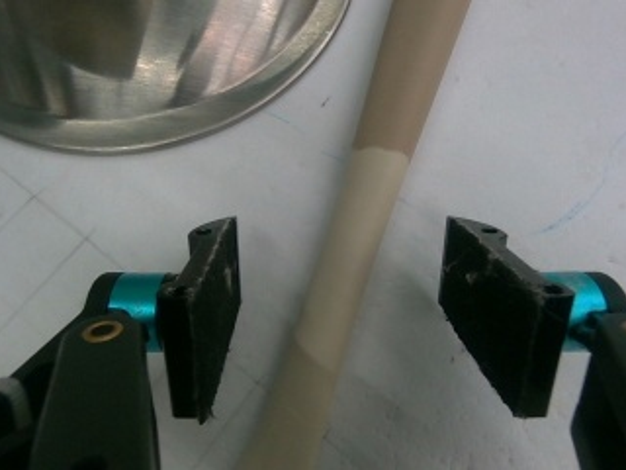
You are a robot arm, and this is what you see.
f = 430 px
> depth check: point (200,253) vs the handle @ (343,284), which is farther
the handle @ (343,284)
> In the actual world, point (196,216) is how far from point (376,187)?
4.8 cm
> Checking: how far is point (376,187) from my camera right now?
10.5 cm
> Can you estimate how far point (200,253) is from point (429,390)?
6.5 cm
